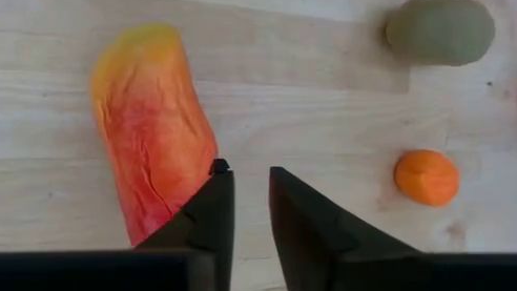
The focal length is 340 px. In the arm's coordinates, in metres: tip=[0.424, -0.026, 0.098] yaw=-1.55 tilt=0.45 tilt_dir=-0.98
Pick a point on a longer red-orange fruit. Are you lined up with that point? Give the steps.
Longer red-orange fruit: pixel (156, 131)
Spot straight below the gripper: (197, 148)
Offset right in the image ≈ -0.019 m
Offset up in the image ≈ 0.008 m
Image right, in the arm's axes = (cos(yaw), sin(yaw)) = (cos(-1.55), sin(-1.55)) = (0.021, -1.000)
Image up, in the arm's axes = (-sin(yaw), cos(yaw)) = (1.000, 0.021)
Move = offset right × image right + offset up × image up = -0.019 × (0.021, -1.000) + 0.008 × (1.000, 0.021) = (0.008, 0.019) m
New position = tip + move = (0.424, -0.026) + (0.008, 0.019) = (0.432, -0.007) m
Distance to move = √(0.008² + 0.019²) = 0.021 m
Lined up (within 0.02 m)? 0.021 ≥ 0.02, so no
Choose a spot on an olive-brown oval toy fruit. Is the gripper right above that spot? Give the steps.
Olive-brown oval toy fruit: pixel (440, 27)
Spot straight below the gripper: (197, 148)
Offset right in the image ≈ 0.170 m
Offset up in the image ≈ 0.065 m
Image right, in the arm's axes = (cos(yaw), sin(yaw)) = (cos(-1.55), sin(-1.55)) = (0.021, -1.000)
Image up, in the arm's axes = (-sin(yaw), cos(yaw)) = (1.000, 0.021)
Move = offset right × image right + offset up × image up = 0.170 × (0.021, -1.000) + 0.065 × (1.000, 0.021) = (0.069, -0.169) m
New position = tip + move = (0.424, -0.026) + (0.069, -0.169) = (0.493, -0.195) m
Distance to move = √(0.069² + (-0.169)²) = 0.183 m
Lined up (within 0.02 m)? 0.183 ≥ 0.02, so no
